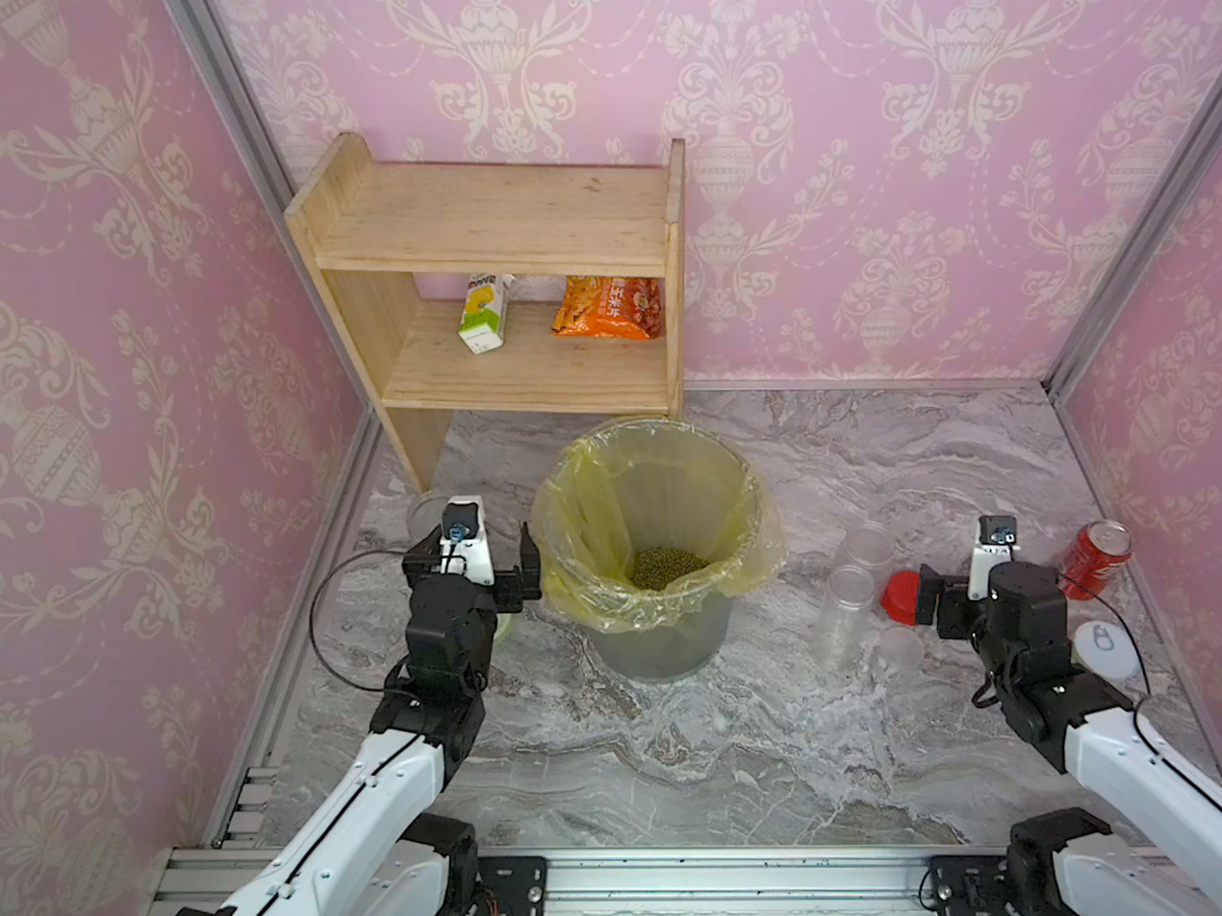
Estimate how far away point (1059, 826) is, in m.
0.671
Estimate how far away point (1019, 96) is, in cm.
88.3
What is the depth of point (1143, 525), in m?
1.052
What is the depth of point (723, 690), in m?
0.896
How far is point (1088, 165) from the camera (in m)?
0.953
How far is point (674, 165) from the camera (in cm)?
78.0
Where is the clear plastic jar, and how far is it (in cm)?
(900, 651), 92.1 cm
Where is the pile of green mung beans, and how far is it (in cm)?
(656, 567), 98.1 cm
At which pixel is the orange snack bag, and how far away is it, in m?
(593, 307), 0.968 m
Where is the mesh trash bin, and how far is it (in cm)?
(692, 649), 92.4 cm
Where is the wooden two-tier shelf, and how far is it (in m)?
(459, 288), 0.992 m
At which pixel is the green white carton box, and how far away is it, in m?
(482, 327), 0.941 m
